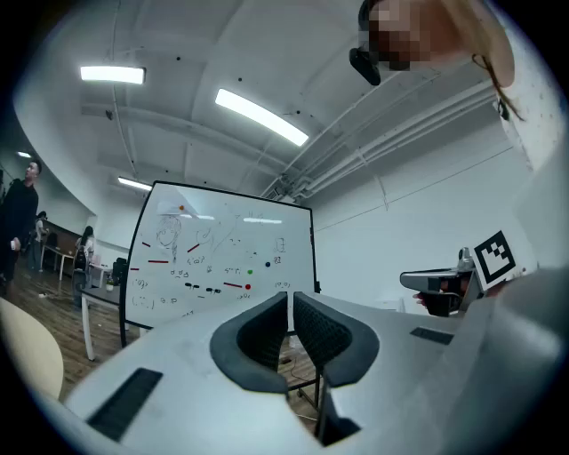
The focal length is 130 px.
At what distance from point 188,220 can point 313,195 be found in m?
3.098

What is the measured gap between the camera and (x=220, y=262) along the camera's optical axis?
0.703 metres

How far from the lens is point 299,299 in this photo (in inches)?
3.83

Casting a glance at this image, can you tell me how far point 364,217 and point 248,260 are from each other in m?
2.189

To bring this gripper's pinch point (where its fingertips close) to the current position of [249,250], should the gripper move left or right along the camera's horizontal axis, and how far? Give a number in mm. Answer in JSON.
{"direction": "left", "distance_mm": 234}

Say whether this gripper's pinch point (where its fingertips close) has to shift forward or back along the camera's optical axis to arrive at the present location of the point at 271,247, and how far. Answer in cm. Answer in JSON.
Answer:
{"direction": "forward", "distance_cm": 74.5}

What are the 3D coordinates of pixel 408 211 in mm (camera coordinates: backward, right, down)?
(-1562, 1784, -219)

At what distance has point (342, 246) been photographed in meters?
2.480

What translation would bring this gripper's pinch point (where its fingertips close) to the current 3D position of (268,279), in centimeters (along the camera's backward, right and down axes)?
(-66.7, -11.5, 26.6)

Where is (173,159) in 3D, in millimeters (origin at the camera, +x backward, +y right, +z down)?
(-2316, -2549, -1528)

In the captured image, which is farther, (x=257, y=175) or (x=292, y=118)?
(x=257, y=175)

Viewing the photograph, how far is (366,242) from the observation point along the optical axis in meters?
2.094

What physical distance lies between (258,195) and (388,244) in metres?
3.265

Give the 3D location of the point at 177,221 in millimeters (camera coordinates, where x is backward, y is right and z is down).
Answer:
(-672, -651, -31)

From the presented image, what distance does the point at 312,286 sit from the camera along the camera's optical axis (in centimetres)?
86.7

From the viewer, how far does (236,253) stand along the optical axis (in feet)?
2.479

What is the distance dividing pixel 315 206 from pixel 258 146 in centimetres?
190.4

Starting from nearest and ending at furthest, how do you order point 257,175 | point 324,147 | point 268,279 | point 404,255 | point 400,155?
1. point 268,279
2. point 404,255
3. point 400,155
4. point 324,147
5. point 257,175

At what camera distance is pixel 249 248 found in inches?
31.43

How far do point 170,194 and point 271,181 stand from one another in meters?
2.709

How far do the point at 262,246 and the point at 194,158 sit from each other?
2.916m

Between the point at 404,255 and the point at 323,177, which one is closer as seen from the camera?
the point at 404,255

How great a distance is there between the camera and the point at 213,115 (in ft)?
5.545

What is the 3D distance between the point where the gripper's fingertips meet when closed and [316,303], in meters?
0.027

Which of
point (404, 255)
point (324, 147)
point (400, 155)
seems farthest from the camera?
point (324, 147)

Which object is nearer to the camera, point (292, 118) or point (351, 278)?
point (292, 118)

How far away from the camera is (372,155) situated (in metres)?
1.658
